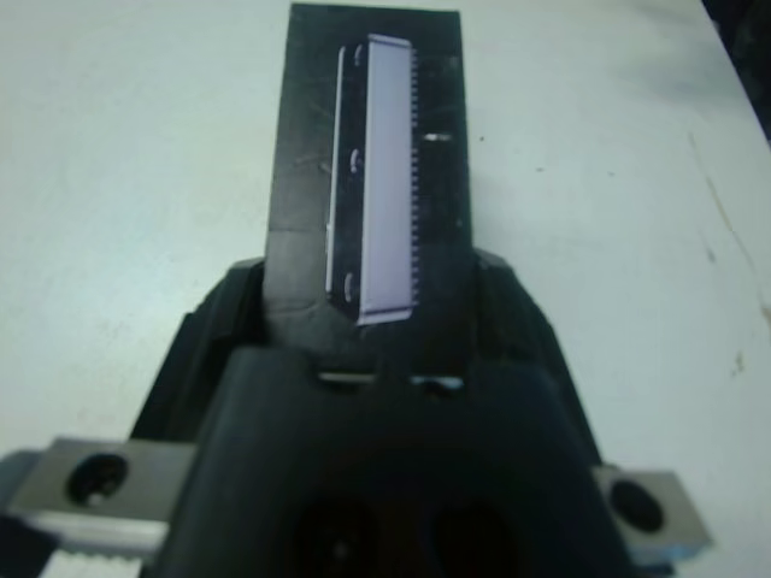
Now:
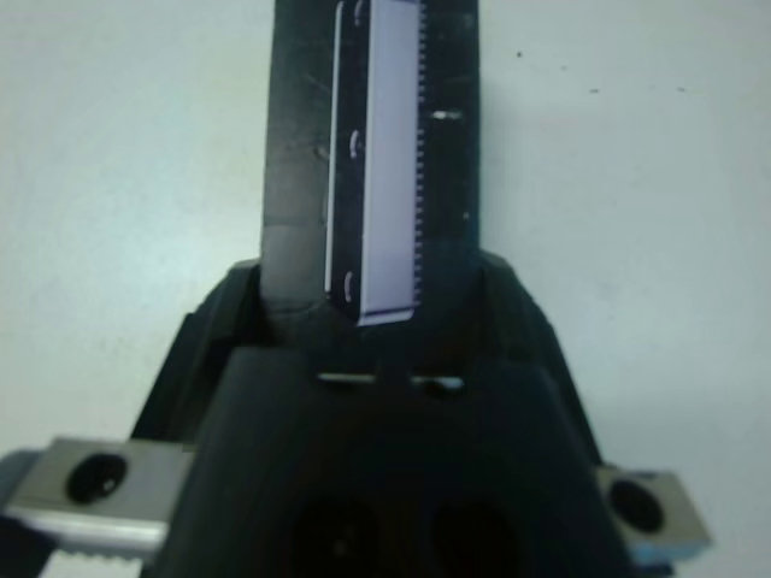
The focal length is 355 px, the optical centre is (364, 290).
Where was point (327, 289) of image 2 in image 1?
moved
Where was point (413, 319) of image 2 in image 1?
moved
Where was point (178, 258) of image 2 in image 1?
[204, 237]
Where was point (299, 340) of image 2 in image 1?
moved
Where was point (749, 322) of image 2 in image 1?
[681, 342]
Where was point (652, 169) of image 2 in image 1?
[594, 216]
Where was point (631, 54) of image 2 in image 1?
[580, 134]
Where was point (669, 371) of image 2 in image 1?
[610, 374]
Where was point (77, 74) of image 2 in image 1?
[147, 95]
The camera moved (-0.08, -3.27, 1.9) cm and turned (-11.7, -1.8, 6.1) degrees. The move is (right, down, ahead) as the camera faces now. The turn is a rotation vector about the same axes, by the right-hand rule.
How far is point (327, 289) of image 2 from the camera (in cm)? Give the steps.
Match in image 1: it moved, so can't triangulate
Depth by eye ≈ 9.0 cm
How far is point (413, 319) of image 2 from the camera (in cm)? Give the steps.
Match in image 1: it moved, so can't triangulate
Depth by eye ≈ 8.9 cm
